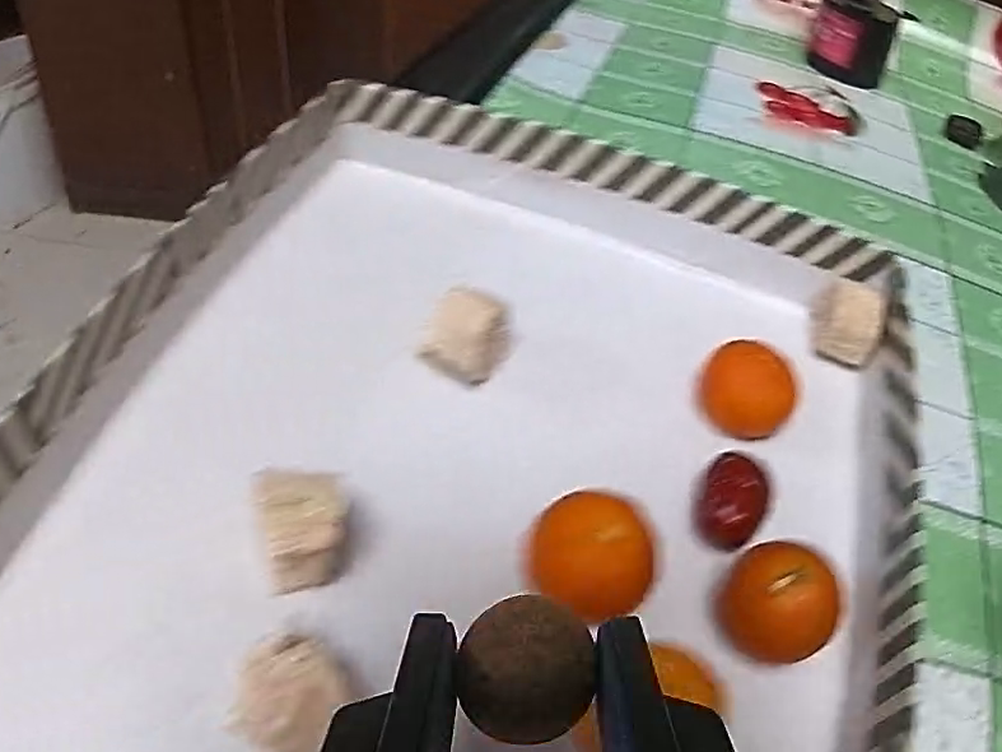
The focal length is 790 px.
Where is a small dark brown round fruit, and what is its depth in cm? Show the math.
Pixel: (526, 688)
Edges: (526, 593), (526, 744)
Apparent size = 744 - 593 = 151 px
Real size ≈ 2.3 cm
Depth = focal length · real size / apparent size = 790 · 2.3 / 151 = 12.0 cm
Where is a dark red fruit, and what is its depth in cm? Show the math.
Pixel: (732, 497)
Edges: (705, 542), (755, 460)
Apparent size = √((755 - 705)² + (542 - 460)²) = 96 px
Real size ≈ 2.6 cm
Depth = focal length · real size / apparent size = 790 · 2.6 / 96 = 21.4 cm
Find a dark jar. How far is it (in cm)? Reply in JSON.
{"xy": [851, 32], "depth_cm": 41.8}
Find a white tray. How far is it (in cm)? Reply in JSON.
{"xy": [405, 223], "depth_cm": 27.7}
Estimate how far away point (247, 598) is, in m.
0.184
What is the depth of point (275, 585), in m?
0.184
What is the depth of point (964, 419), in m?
0.260
